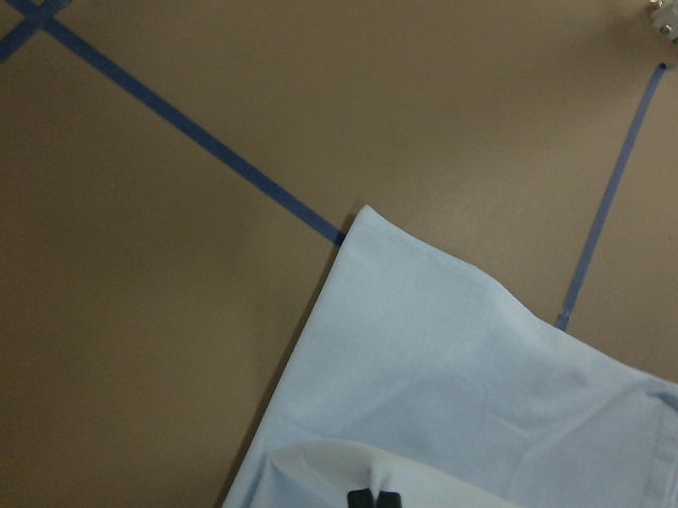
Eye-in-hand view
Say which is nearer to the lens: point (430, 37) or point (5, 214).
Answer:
point (5, 214)
